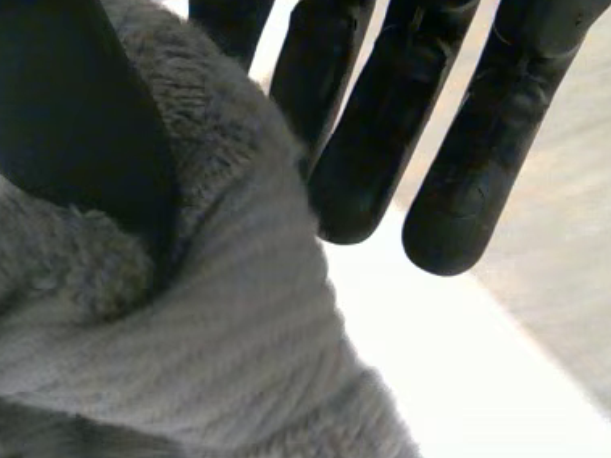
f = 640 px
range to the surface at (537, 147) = 68.8 centimetres
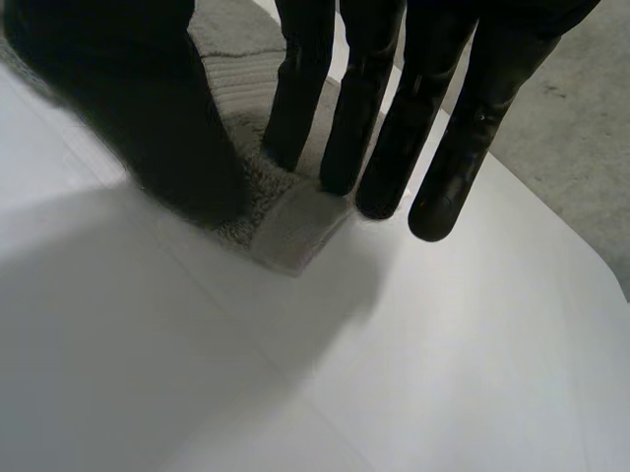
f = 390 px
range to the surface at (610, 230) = 52.6 centimetres
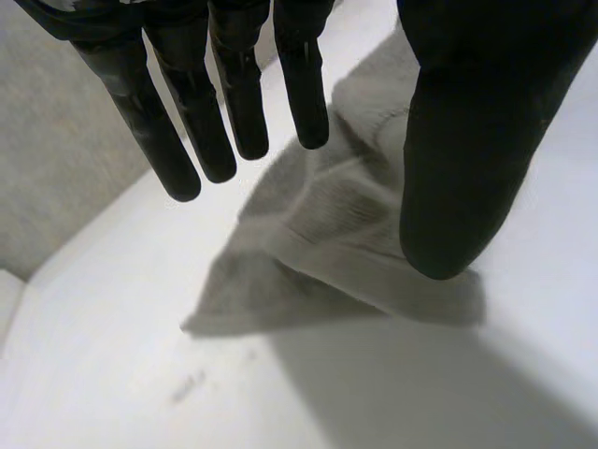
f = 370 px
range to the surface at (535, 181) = 19.7 centimetres
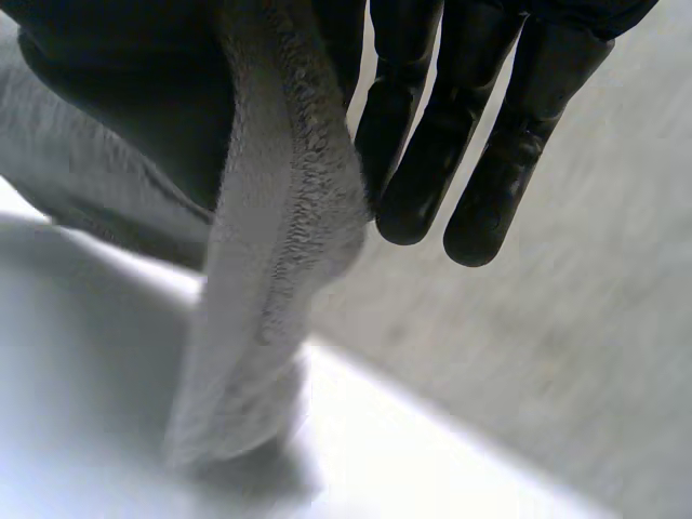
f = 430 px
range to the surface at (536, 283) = 49.9 centimetres
